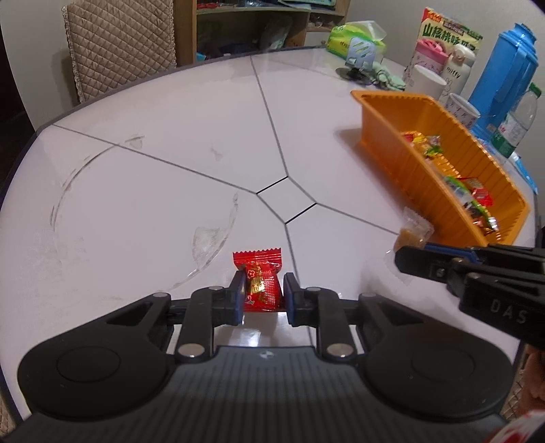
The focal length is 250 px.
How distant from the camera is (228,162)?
11.16 inches

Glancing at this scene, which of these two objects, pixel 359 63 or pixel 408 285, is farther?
pixel 359 63

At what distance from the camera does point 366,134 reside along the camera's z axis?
0.32 meters

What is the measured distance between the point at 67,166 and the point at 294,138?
309mm

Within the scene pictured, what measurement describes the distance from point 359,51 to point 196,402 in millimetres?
596

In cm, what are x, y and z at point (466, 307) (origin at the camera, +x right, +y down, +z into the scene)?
(9.6, 4.5, 8.7)

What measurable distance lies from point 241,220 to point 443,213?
217 mm

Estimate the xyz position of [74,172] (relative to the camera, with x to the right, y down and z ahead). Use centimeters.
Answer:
(-24.3, -5.4, 25.2)

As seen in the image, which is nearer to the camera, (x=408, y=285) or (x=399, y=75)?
(x=408, y=285)

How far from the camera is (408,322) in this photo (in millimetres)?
71

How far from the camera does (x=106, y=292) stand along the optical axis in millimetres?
181

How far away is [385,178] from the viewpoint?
302mm

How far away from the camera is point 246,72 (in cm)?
43.5

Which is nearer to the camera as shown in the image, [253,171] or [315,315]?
[315,315]

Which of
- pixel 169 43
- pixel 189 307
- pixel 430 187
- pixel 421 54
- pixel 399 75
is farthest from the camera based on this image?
pixel 169 43

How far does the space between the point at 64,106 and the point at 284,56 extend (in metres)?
1.09

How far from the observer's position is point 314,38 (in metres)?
1.07

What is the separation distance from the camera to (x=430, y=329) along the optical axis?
0.198 feet

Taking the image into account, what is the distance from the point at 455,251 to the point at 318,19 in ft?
4.76

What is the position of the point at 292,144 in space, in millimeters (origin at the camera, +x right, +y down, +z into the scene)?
(33, -90, 316)

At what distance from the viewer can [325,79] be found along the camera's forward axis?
0.46 metres

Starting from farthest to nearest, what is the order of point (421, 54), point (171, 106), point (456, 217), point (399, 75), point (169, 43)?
point (169, 43) > point (399, 75) > point (421, 54) > point (171, 106) > point (456, 217)

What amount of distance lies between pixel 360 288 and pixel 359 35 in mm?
634
